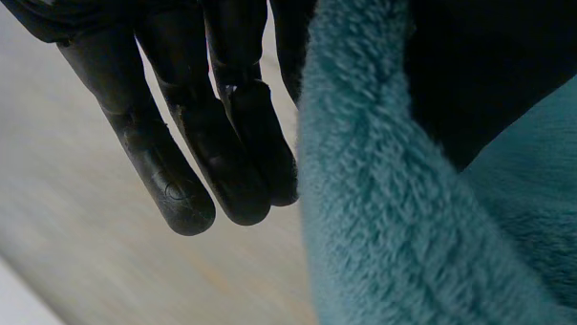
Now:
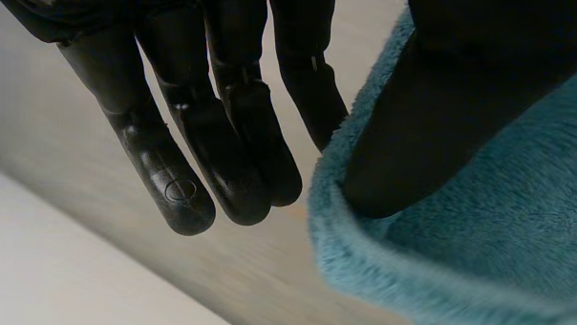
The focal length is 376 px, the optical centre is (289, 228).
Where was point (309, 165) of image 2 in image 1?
hidden
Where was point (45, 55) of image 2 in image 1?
out of view
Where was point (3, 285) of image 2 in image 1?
out of view
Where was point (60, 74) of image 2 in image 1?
out of view
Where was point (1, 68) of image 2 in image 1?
out of view
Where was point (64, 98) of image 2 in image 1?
out of view
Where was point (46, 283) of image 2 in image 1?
out of view
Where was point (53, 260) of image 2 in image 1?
out of view
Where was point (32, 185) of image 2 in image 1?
out of view
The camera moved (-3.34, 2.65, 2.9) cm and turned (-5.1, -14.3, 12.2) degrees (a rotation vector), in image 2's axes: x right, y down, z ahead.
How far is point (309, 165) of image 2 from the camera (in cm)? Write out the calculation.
Match in image 1: hidden, so can't triangulate
Estimated depth ~ 57.5 cm
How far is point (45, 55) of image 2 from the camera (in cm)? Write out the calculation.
Match in image 1: out of view, so can't triangulate
Estimated depth ~ 75.4 cm
